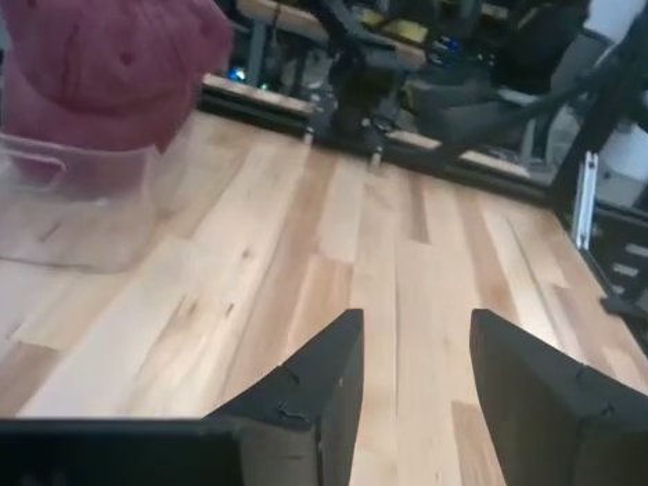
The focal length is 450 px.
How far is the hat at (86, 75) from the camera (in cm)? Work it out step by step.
True size ≈ 16.0 cm
Edge pixels: (4, 75), (202, 75)
Size in pixels = 202 - 4 = 198 px
Distance from the camera = focal length · true size / size in pixels = 450 · 16.0 / 198 = 36.4 cm
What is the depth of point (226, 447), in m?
0.04
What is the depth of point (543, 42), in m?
2.15
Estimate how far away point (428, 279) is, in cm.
47.3
